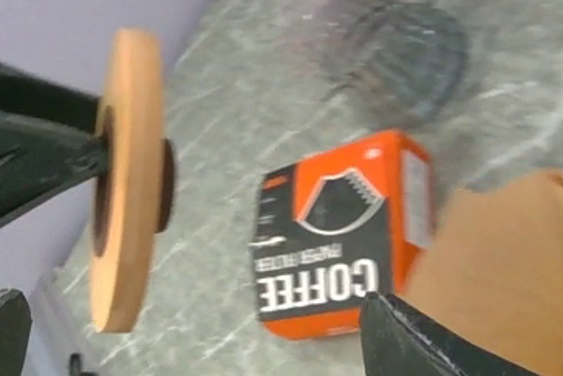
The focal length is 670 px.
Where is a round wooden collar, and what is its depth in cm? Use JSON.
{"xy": [133, 198], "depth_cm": 21.6}
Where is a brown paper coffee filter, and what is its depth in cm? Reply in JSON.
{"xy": [548, 283], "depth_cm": 26.6}
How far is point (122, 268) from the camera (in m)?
0.221
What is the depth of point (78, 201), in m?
0.895
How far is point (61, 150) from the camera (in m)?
0.276
